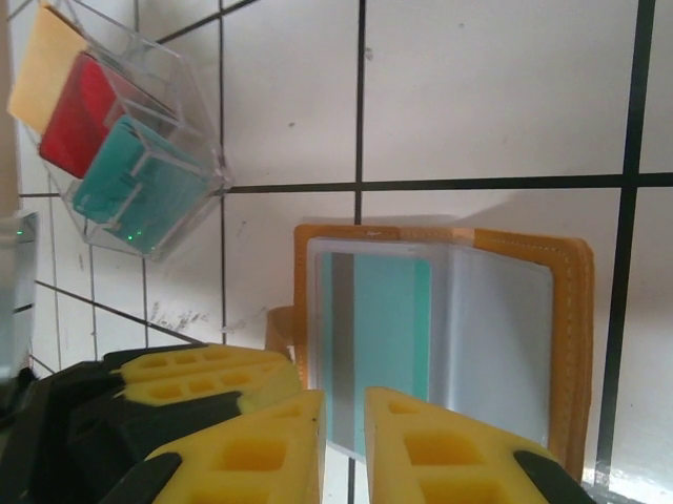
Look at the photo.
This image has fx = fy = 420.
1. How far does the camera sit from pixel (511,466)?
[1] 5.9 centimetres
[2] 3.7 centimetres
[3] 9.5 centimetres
[1] 5.9 centimetres
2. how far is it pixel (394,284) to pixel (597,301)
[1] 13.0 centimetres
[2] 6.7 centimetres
[2] 6.7 centimetres
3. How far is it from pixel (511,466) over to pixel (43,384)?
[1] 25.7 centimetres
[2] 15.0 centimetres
[2] 15.0 centimetres
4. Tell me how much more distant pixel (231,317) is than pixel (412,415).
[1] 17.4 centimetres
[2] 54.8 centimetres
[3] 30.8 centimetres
[1] 17.4 centimetres
